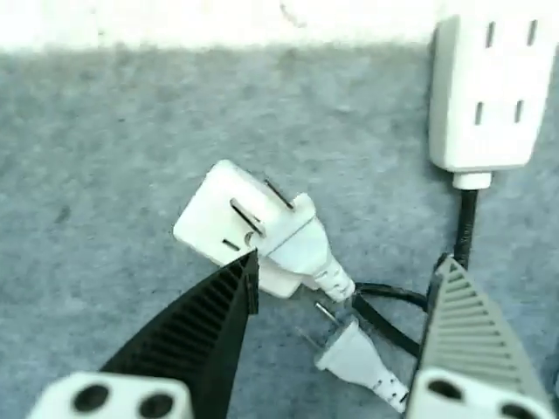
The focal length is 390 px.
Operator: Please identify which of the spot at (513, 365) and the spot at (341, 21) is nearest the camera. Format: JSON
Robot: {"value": "spot at (513, 365)"}
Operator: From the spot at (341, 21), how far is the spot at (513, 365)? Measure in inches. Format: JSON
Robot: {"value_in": 4.8}
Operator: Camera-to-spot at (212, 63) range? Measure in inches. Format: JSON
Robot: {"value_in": 5.9}
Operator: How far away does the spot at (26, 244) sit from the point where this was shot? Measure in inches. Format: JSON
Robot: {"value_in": 6.7}
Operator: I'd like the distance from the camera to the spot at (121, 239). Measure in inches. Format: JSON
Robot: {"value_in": 6.7}
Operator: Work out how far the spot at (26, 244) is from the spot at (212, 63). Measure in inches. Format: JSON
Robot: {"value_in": 4.4}
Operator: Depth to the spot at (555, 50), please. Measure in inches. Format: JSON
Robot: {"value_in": 5.6}
